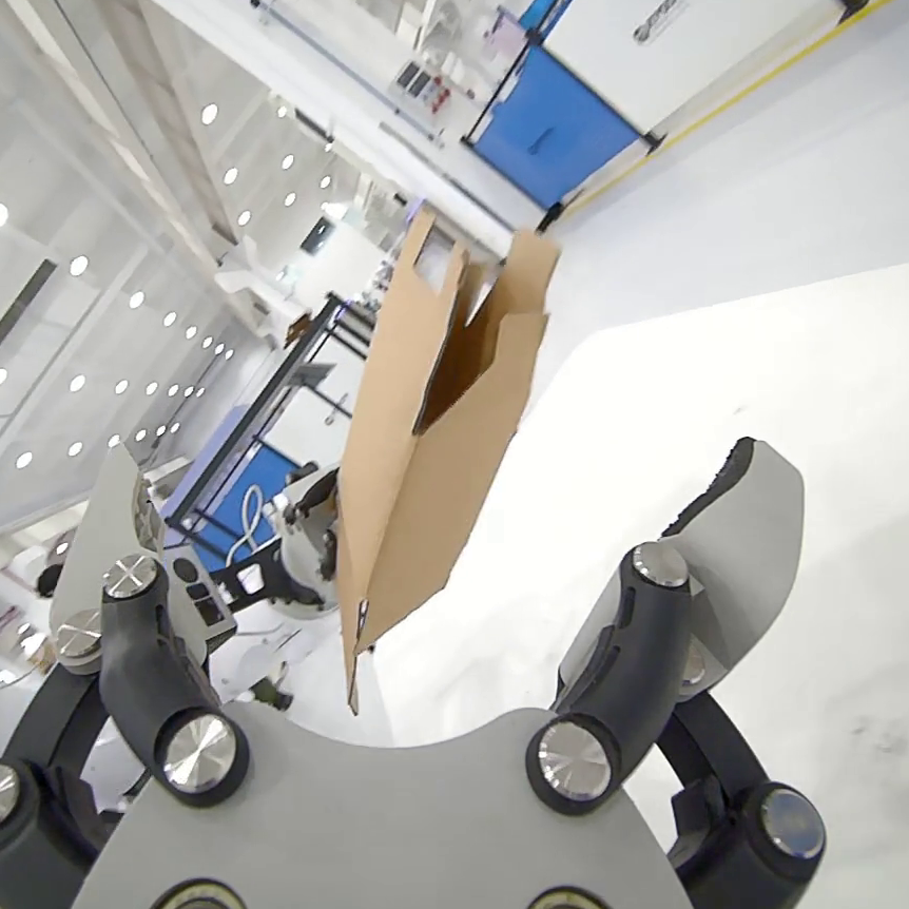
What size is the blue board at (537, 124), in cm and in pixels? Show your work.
Physical size ≈ 80.2 cm
Opposite edges: (504, 97), (594, 171)
Apparent size = √((594 - 504)² + (171 - 97)²) = 117 px
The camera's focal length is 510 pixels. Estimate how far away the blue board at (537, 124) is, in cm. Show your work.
Distance from the camera = focal length · physical size / apparent size = 510 · 80.2 / 117 = 349.6 cm
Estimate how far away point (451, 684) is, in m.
0.53
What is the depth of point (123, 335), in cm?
545.6
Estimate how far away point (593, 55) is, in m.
2.88
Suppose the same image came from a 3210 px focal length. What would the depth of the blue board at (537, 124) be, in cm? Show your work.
Distance from the camera = focal length · physical size / apparent size = 3210 · 80.2 / 117 = 2200.4 cm
